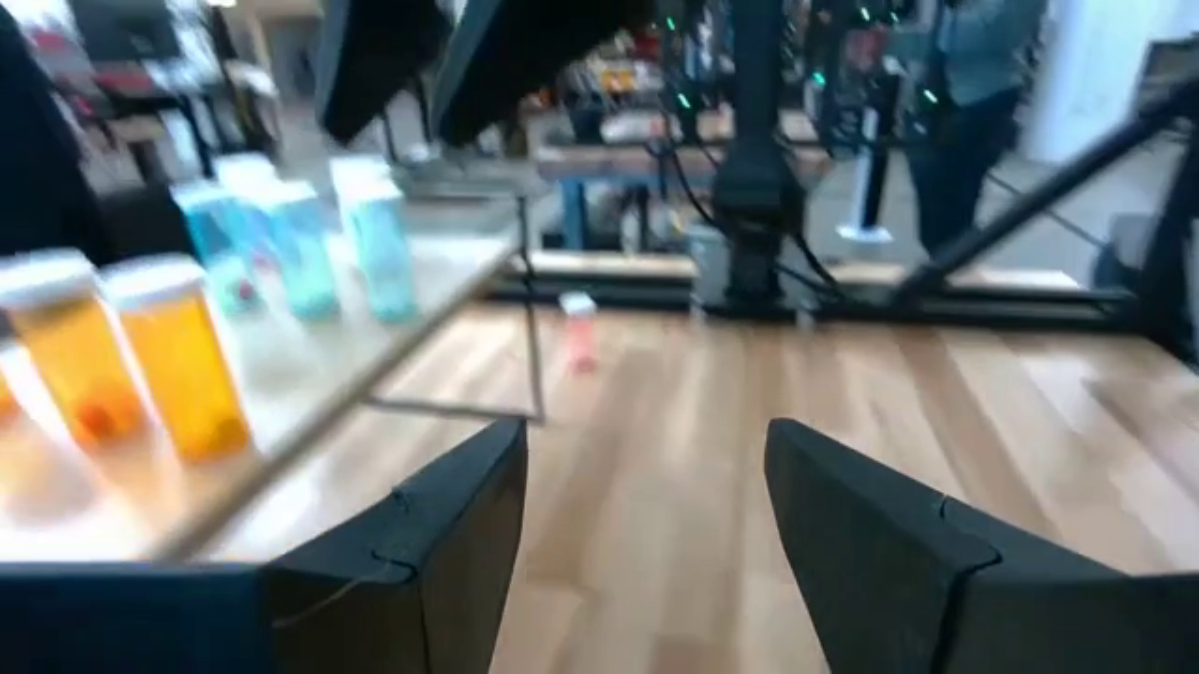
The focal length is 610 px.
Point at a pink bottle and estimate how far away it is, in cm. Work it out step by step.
Pixel: (576, 302)
Opposite edges: (576, 293), (588, 369)
Span in pixels = √((588 − 576)² + (369 − 293)²) = 77 px
True span ≈ 7.1 cm
Distance from the camera = focal length × true span / span in pixels = 610 × 7.1 / 77 = 56.2 cm
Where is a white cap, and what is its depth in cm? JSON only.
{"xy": [143, 281], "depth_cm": 17.8}
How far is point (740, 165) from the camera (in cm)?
58.7
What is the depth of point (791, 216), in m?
0.59
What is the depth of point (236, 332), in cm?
29.0
